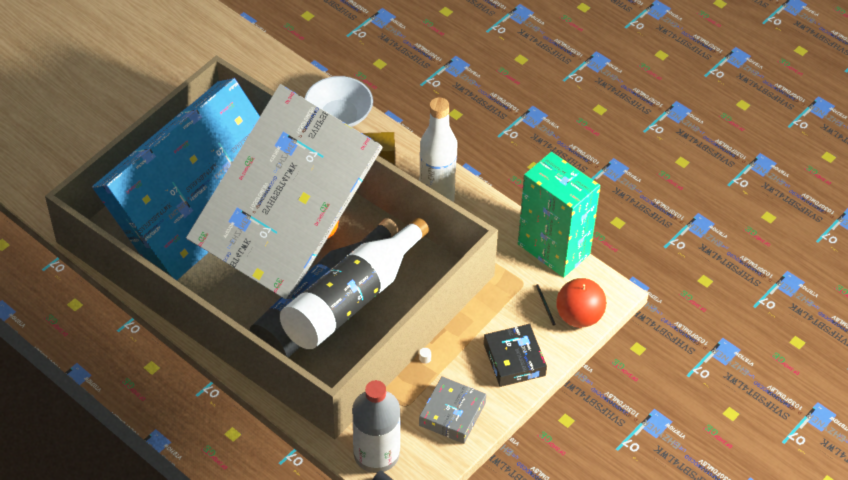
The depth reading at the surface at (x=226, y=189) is 2.66 metres.
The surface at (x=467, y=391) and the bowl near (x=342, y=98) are 0.66 metres apart.
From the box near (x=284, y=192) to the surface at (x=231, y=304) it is 0.24 metres.
